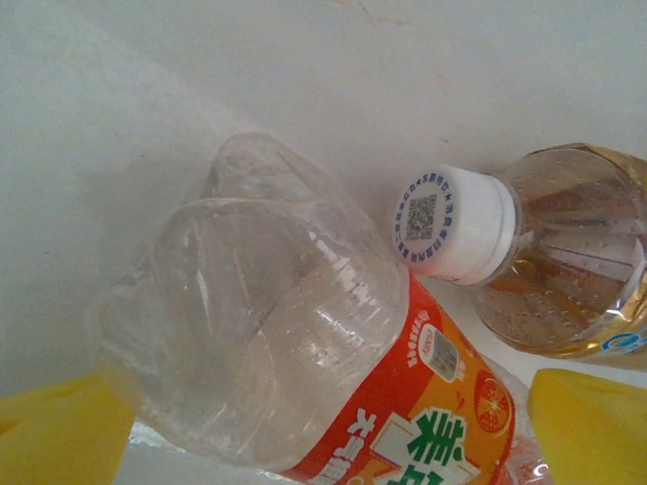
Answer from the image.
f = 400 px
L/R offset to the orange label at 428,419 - Right 19 millimetres.
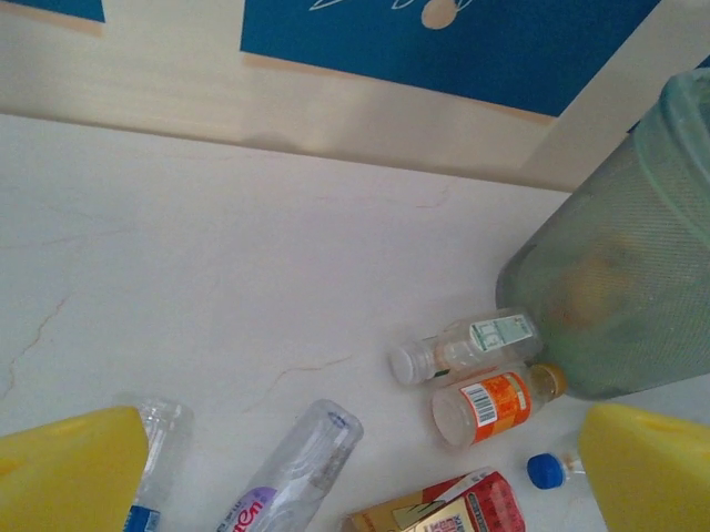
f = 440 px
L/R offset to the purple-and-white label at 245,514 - Left 80 millimetres.
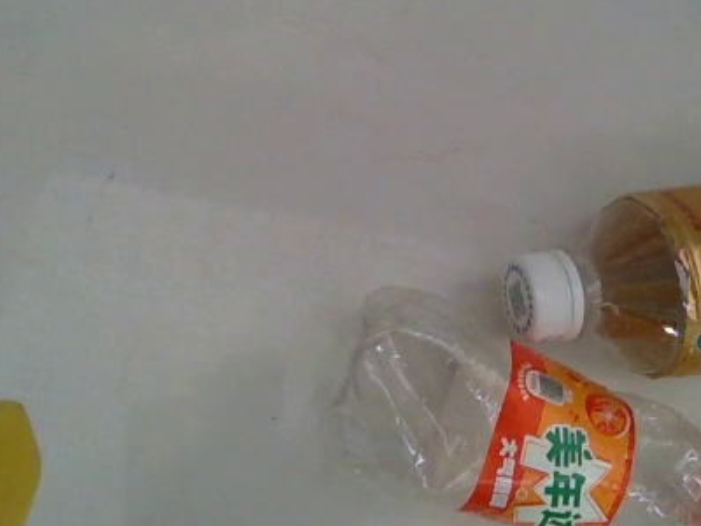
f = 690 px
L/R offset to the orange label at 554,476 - Right 51 millimetres.
